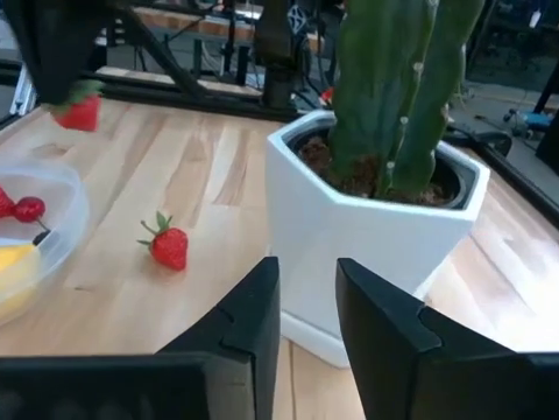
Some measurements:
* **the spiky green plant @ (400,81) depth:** 19.7cm
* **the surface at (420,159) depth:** 22.0cm
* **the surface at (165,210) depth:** 39.3cm
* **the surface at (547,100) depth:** 367.8cm
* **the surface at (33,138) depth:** 47.8cm
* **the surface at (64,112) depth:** 24.7cm
